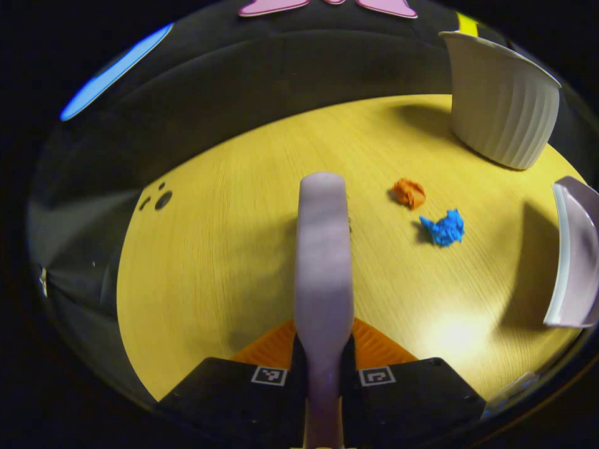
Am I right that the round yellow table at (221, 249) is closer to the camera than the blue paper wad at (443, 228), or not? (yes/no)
no
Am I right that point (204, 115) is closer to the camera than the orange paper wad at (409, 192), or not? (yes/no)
no
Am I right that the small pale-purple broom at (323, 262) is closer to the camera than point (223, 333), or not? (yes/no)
yes
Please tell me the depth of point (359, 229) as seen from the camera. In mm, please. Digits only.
176
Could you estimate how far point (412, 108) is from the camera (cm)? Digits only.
29.2
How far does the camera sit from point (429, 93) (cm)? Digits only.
32.4
